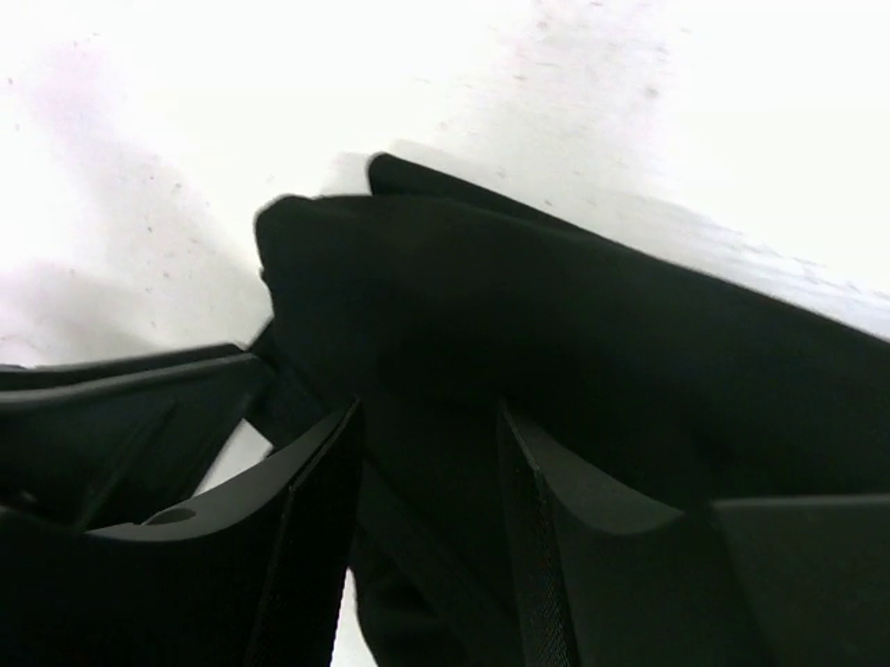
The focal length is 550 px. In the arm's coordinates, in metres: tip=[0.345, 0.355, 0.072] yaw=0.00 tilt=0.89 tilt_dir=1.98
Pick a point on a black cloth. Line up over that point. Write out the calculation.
Black cloth: pixel (431, 298)
Going straight down, the gripper lands at: (471, 392)
Error right in the picture ≈ -0.012 m
Error up in the picture ≈ 0.030 m
Picture right, in the arm's axes = (cos(yaw), sin(yaw)) = (cos(0.00), sin(0.00)) = (1.000, 0.000)
Picture up, in the arm's axes = (-sin(yaw), cos(yaw)) = (0.000, 1.000)
Move = error right · picture right + error up · picture up = -0.012 · (1.000, 0.000) + 0.030 · (0.000, 1.000) = (-0.012, 0.030) m
New position = tip + move = (0.345, 0.355) + (-0.012, 0.030) = (0.333, 0.385) m
Length of the move = √((-0.012)² + 0.030²) = 0.032 m
Already lined up (within 0.02 m)? 0.032 ≥ 0.02, so no
